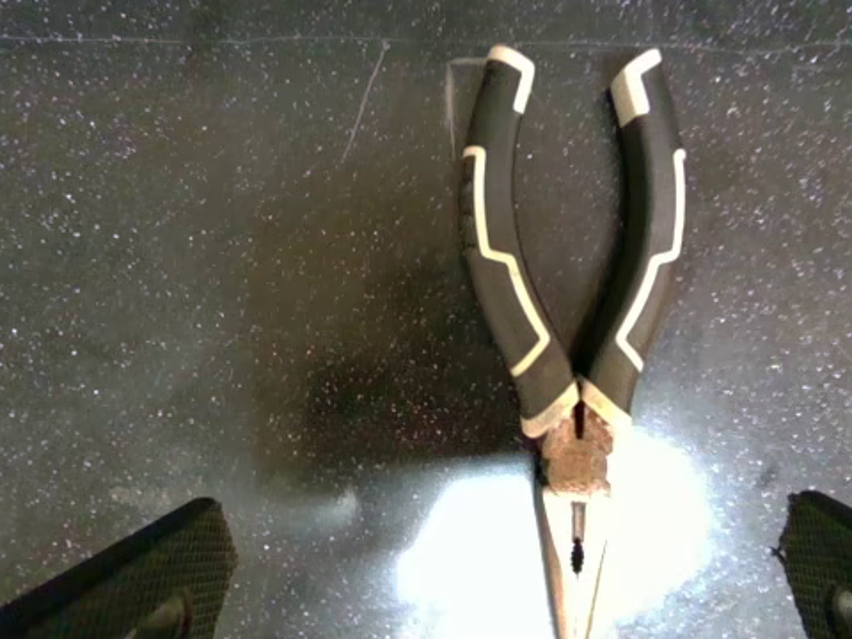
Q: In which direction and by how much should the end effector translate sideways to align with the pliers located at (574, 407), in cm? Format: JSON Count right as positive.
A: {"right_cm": 1.7}
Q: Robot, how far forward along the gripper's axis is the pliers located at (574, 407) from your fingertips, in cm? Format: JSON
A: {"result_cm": 5.1}
